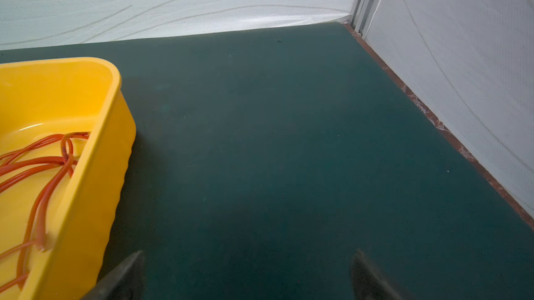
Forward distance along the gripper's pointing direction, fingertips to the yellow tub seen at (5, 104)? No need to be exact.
6 inches from the fingertips.
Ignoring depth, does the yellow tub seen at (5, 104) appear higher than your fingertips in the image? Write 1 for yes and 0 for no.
1.
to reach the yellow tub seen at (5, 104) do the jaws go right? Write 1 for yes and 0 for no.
0
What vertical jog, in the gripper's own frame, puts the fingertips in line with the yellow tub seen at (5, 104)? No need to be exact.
You'd move 1 inch up.
